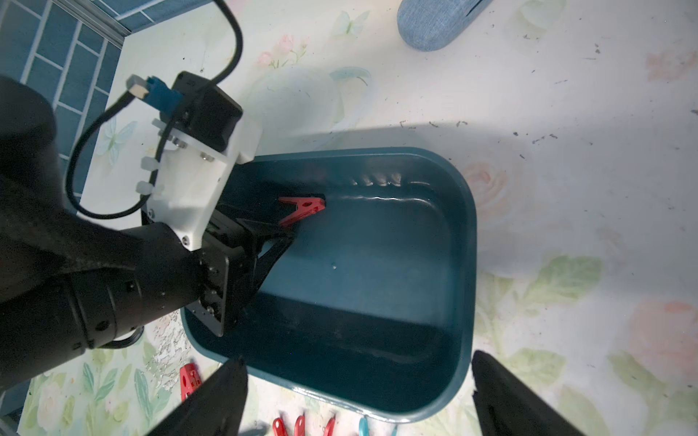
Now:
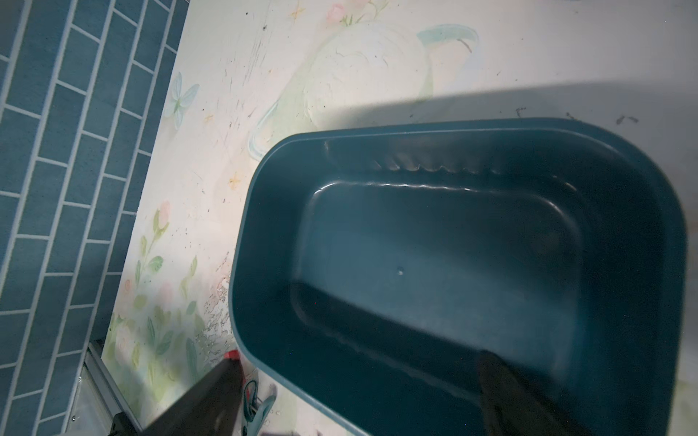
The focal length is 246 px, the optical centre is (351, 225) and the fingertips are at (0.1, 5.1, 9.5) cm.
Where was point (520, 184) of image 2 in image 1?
[409, 192]
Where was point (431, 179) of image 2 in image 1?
[351, 191]
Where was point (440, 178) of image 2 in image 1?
[357, 191]
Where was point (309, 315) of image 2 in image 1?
[264, 316]
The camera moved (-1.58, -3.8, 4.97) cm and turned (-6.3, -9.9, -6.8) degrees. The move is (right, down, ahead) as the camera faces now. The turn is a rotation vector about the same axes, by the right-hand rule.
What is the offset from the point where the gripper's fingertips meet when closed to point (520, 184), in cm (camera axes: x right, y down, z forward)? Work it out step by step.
Same point in image 1: (409, 192)
Lens distortion: small
Corrected for the turn = (409, 192) rotated by (6.3, 9.9, 6.8) degrees = (464, 171)
Shift in x = 464 - 520 = -56 px
Pixels from centre = 464 - 351 = 113 px
Depth = (focal length · move right - pixels from centre · move ahead) / shift = (246 · (-1.58) - 113 · 4.97) / (-56) = (-388.68 - 561.61) / (-56) = -950.29 / (-56) = 17.0 cm
Right of the camera ≈ 11.6 cm
Down from the camera ≈ -2.7 cm
From the fingertips = (right, down, depth) - fingertips = (11.6, -2.7, 17.0) - (0.1, 5.1, 9.5) = (11.5, -7.8, 7.5) cm
Would closing now pinch that exact spot? no
